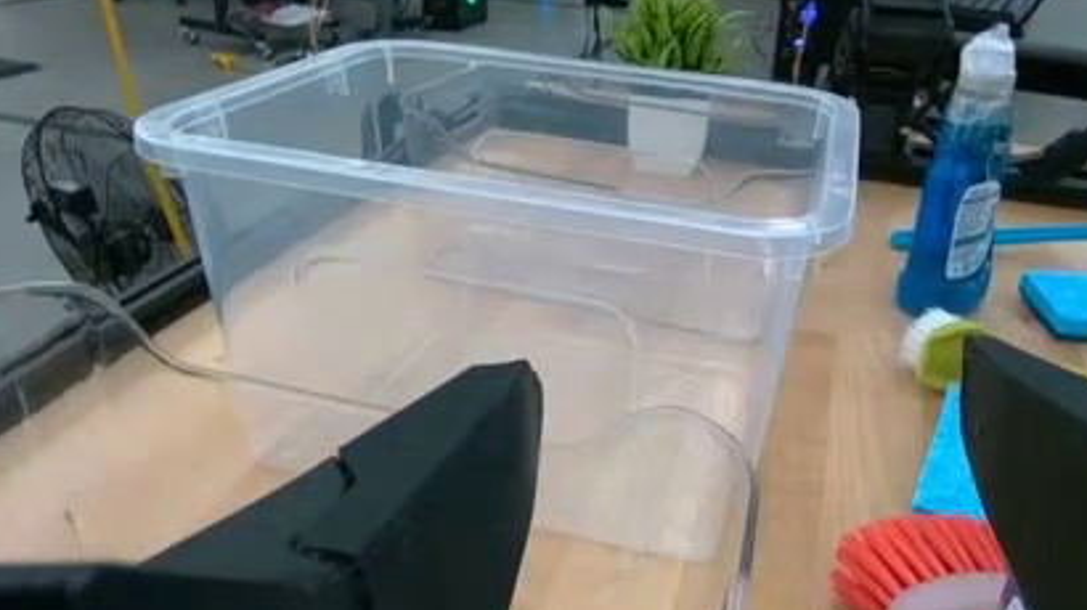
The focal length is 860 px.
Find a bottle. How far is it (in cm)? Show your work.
Location: (950, 263)
Opposite edges: (932, 163), (998, 180)
Apparent size = sqrt((998 - 932)^2 + (180 - 163)^2) = 68 px
True size: about 3.9 cm
Distance = focal length * true size / apparent size = 860 * 3.9 / 68 = 49.3 cm
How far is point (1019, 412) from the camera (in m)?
0.09
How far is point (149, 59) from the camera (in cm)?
412.3
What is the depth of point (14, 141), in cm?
327.8
